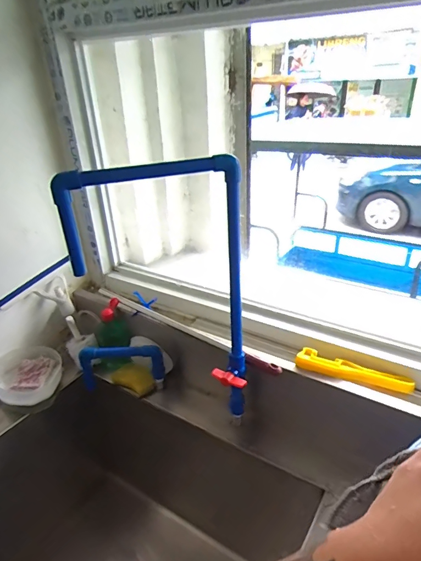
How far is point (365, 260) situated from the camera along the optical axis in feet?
8.487

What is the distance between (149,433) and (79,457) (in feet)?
0.591

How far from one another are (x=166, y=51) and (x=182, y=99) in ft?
0.382

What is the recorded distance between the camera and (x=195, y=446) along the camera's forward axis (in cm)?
107.9

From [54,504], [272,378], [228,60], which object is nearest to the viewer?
[272,378]

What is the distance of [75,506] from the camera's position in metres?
0.977

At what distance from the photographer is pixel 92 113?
0.897 meters

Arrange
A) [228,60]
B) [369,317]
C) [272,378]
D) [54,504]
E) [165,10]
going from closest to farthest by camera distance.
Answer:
[165,10] → [272,378] → [54,504] → [228,60] → [369,317]

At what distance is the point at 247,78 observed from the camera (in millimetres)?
1087

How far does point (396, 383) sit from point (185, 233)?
754 mm

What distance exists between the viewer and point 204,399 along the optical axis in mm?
856

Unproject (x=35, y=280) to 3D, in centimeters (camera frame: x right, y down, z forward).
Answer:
(-40.0, -0.1, 90.5)

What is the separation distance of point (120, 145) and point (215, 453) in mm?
859

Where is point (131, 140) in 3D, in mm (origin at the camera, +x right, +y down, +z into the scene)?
(-209, -369, 1044)

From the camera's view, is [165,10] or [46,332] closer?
[165,10]

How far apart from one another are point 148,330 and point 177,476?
453mm

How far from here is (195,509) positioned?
41.94 inches

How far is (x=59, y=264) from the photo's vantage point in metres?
0.947

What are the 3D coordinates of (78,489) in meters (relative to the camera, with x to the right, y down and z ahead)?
(-0.330, 0.522, 0.988)

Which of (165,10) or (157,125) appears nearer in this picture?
(165,10)

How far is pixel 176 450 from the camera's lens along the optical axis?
3.519 ft

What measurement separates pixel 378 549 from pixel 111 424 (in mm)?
881

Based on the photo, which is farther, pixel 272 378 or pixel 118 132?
pixel 118 132
